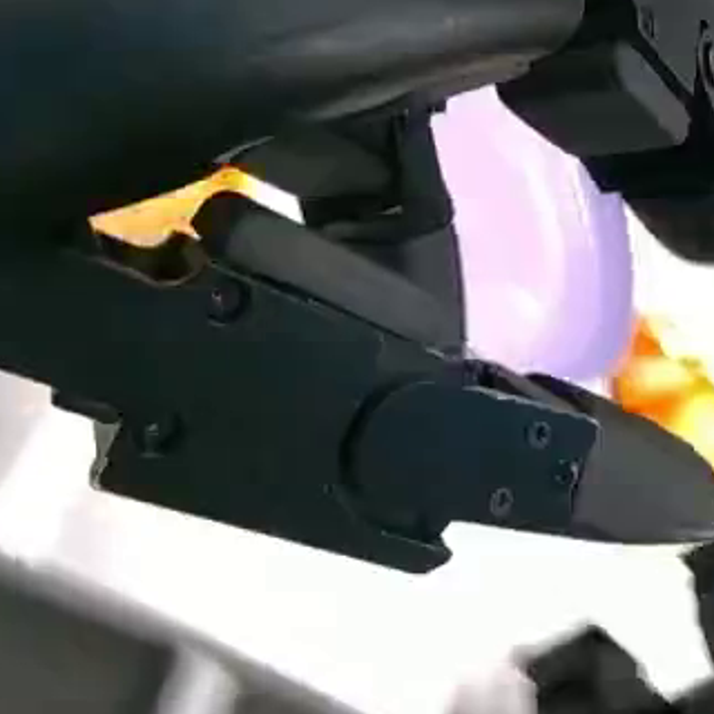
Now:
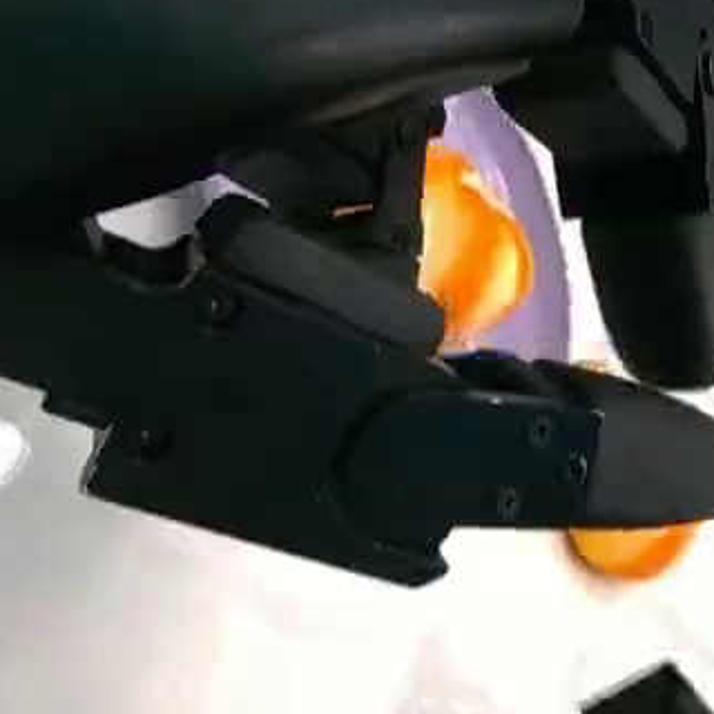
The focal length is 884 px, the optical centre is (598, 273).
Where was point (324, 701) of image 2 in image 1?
[435, 588]
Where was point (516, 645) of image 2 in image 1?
[591, 560]
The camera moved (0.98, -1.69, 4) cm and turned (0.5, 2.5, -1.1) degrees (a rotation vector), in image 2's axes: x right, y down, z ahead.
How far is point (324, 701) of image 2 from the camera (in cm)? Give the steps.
Match in image 1: (435, 588)
Lens distortion: too large to triangulate
Estimated depth ≈ 25.6 cm
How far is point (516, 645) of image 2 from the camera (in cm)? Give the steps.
Match in image 1: (591, 560)
Lens distortion: small
Corrected for the turn = (591, 560) rotated by (-0.5, -2.5, 1.1) degrees = (547, 568)
Disparity in y = 568 - 645 = -77 px
Pixels from centre = 568 - 273 = 295 px
Depth = (focal length * move down - pixels from centre * move ahead) / disparity = (884 * (-1.69) - 295 * 4) / (-77) = (-1493.96 - 1180) / (-77) = -2673.96 / (-77) = 34.7 cm
